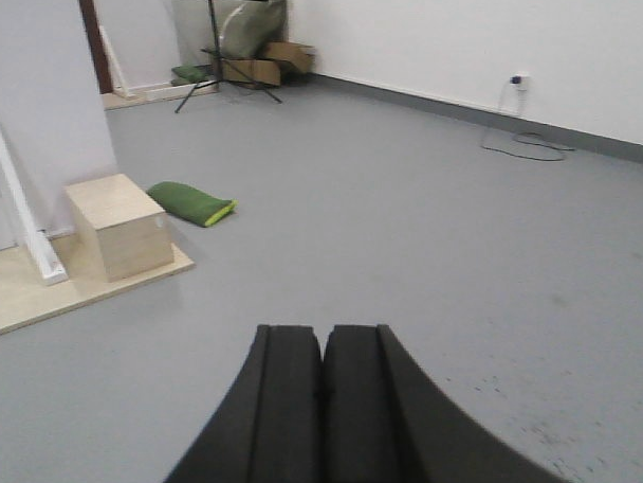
(1) what depth is the surface at (463, 171) at
[A] 2.77m
[B] 1.94m
Solution: [A] 2.77m
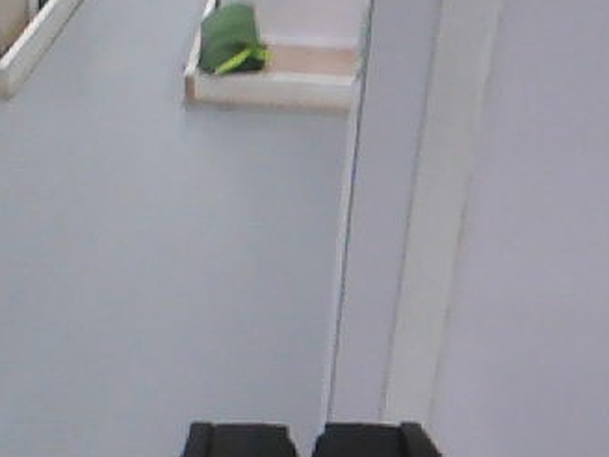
(2) what depth is the jamb near (427, 127) at
[A] 0.23m
[B] 0.48m
Solution: [B] 0.48m
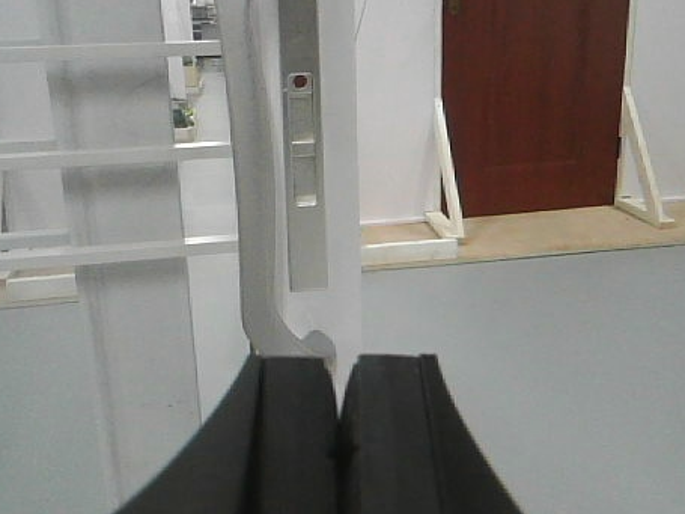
(3) what depth is the surface at (645, 291) at
[A] 2.57m
[B] 5.63m
Solution: [A] 2.57m
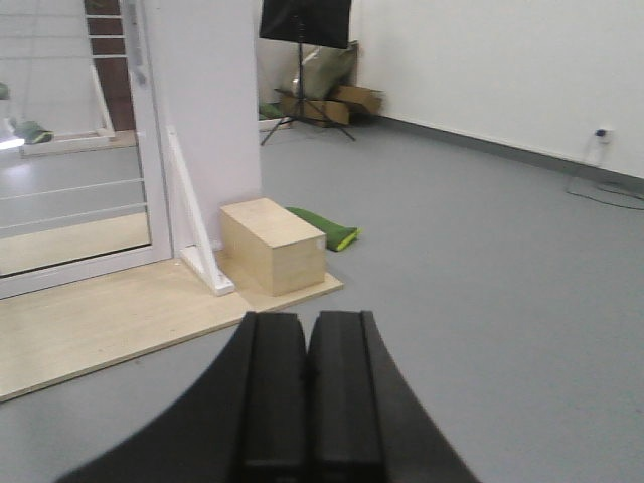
(4) what depth is the white wall panel near (202, 100) at
[A] 1.90m
[B] 0.86m
Solution: [A] 1.90m
